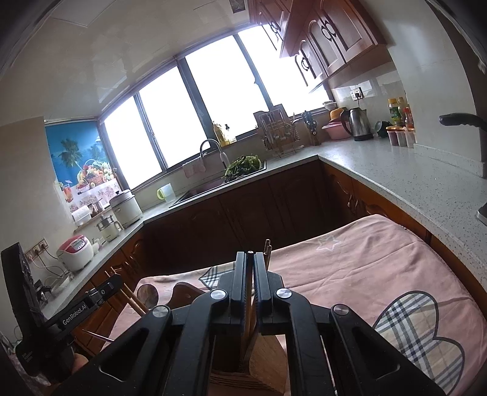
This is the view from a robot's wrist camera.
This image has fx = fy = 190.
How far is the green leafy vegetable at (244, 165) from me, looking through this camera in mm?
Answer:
about 1376mm
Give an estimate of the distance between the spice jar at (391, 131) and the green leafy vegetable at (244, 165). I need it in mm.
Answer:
about 1022mm
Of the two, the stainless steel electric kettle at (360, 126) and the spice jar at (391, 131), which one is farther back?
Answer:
the stainless steel electric kettle
